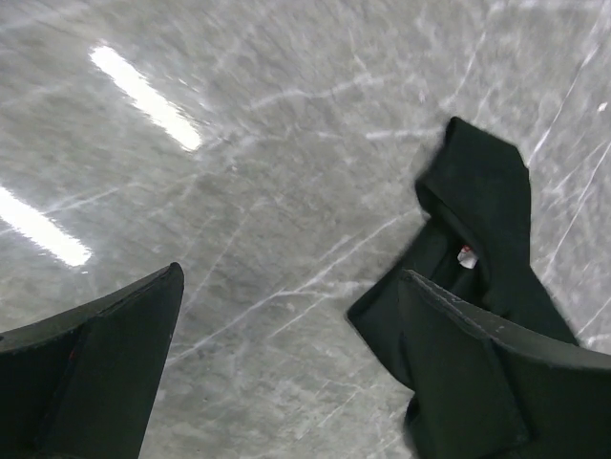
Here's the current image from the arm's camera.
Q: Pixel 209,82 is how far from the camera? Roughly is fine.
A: Somewhere near 259 millimetres.
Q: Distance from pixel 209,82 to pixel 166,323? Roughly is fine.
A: ~186 millimetres
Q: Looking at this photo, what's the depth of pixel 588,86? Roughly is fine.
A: Somewhere near 407 millimetres.
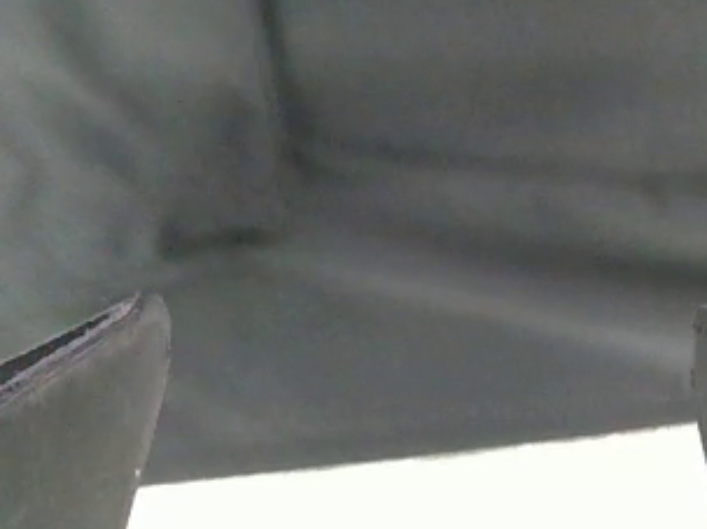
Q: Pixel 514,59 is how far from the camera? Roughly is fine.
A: Somewhere near 224 millimetres.
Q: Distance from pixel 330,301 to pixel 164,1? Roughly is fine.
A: ~85 millimetres
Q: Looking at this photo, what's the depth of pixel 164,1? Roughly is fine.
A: Somewhere near 202 millimetres.
